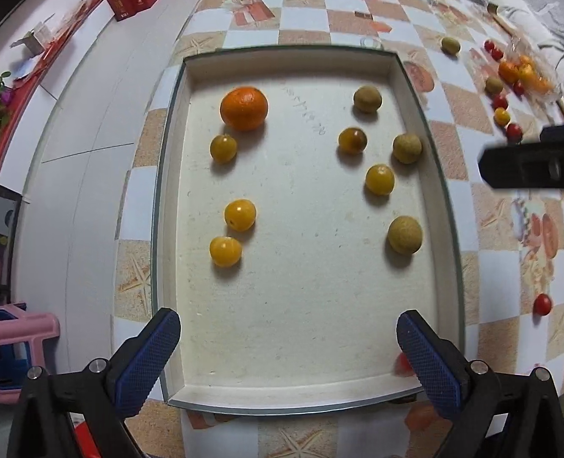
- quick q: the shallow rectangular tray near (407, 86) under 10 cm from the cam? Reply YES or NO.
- NO.
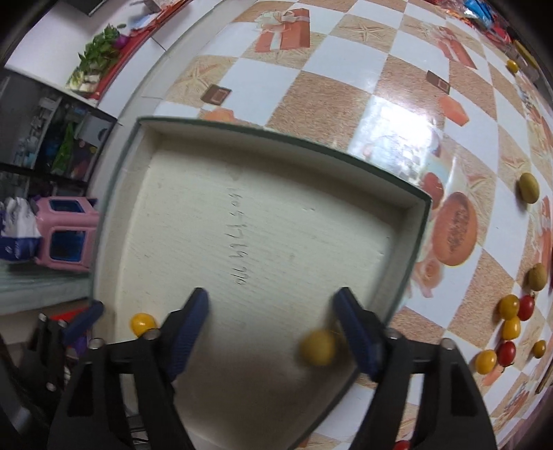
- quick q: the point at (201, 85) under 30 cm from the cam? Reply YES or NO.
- YES.
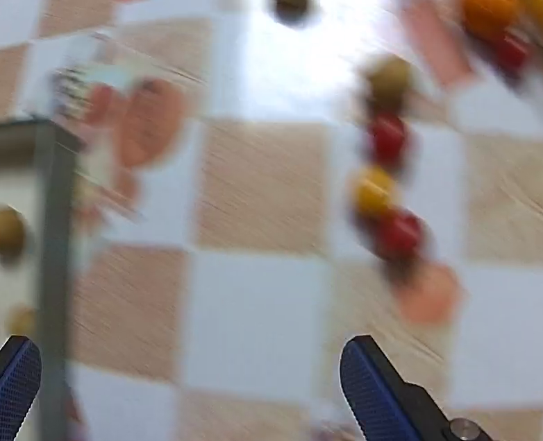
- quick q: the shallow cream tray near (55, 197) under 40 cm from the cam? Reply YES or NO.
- YES.
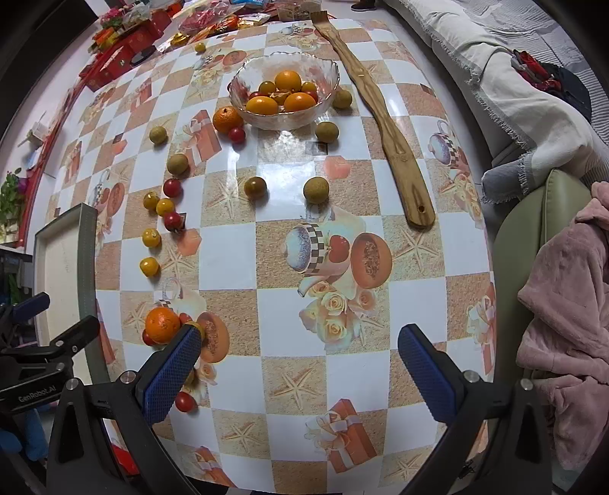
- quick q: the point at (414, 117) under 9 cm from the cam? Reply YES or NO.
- NO.
